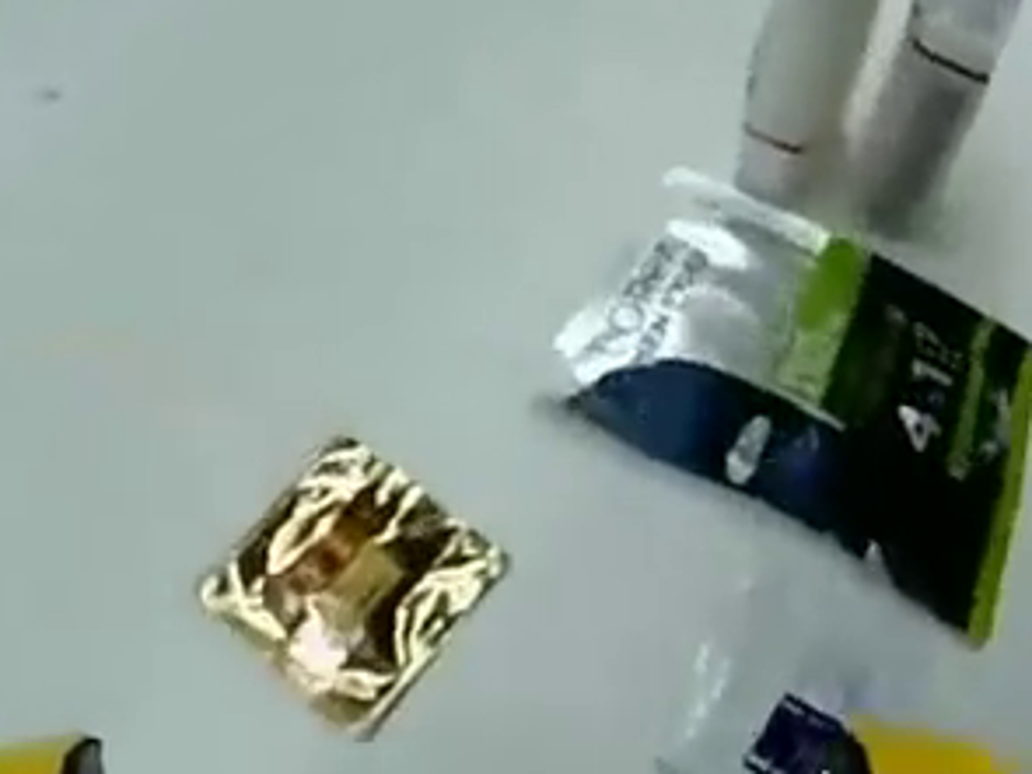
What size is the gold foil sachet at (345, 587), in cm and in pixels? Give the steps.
Real size ~ 6.2 cm
Opposite edges: (277, 664), (429, 494)
Size in the image = sqrt((429 - 277)**2 + (664 - 494)**2) = 228 px
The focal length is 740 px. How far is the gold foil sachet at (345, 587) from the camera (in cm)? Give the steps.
Depth = focal length * real size / size in the image = 740 * 6.2 / 228 = 20.1 cm
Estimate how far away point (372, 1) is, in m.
0.34
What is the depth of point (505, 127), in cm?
27.9
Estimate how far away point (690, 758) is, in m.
0.16
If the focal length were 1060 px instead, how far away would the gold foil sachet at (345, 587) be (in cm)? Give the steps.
Depth = focal length * real size / size in the image = 1060 * 6.2 / 228 = 28.8 cm
